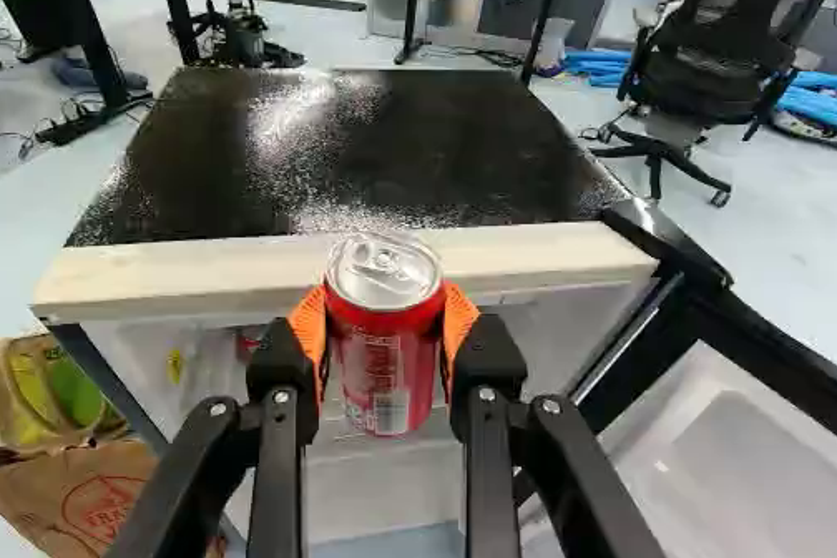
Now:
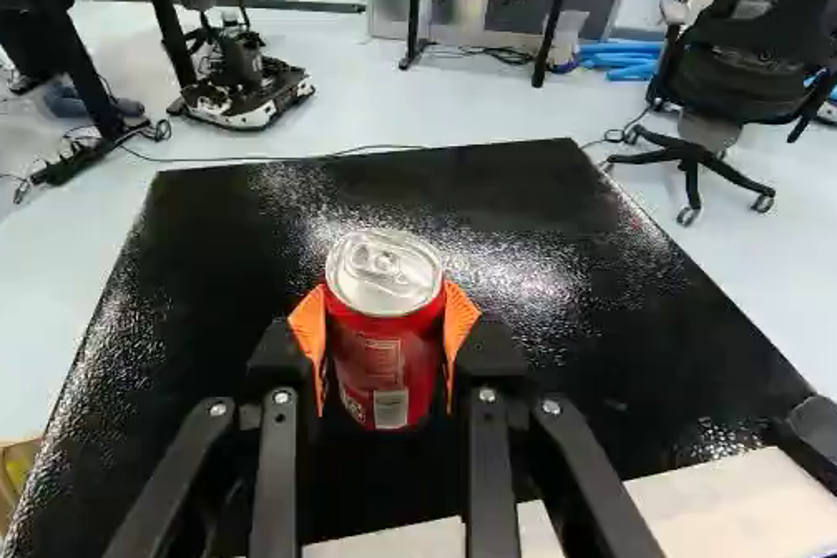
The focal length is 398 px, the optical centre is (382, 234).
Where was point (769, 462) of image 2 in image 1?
[594, 227]
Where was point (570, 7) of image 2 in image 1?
[557, 15]
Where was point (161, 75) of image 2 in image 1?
[166, 54]
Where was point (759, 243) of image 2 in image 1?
[716, 232]
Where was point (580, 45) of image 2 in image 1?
[566, 52]
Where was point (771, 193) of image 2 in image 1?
[728, 189]
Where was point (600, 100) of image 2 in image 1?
[581, 102]
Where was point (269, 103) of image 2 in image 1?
hidden
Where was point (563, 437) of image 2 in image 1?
on the gripper
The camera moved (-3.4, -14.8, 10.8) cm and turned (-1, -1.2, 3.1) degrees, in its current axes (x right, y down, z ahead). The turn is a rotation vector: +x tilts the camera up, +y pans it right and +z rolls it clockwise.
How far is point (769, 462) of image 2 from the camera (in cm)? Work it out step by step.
In image 1: (594, 227)
Lens distortion: too large to triangulate
Estimated depth ≈ 21.5 cm
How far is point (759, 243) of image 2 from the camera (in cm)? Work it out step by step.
In image 1: (716, 232)
Lens distortion: small
Without the rotation = (716, 232) rotated by (1, 1.2, -3.1) degrees = (730, 206)
Parallax in y = 206 - 243 = -37 px
Pixels from centre = 206 - 234 = -28 px
Depth = (focal length · move down - pixels from centre · move ahead) / parallax = (398 · (-14.8) - (-28) · 10.8) / (-37) = (-5890.4 - (-302.4)) / (-37) = -5588 / (-37) = 151.0 cm
